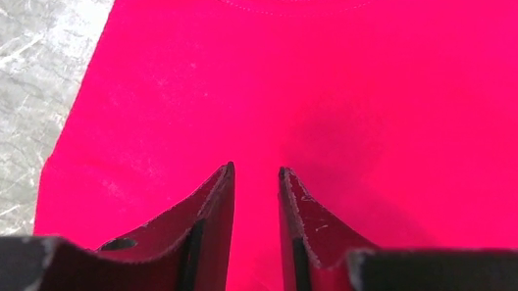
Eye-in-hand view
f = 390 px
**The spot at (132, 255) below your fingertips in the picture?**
yes

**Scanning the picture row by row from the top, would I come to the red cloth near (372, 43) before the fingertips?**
yes

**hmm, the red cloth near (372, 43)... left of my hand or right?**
right

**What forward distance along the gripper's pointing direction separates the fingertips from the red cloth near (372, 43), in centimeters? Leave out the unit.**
6.2

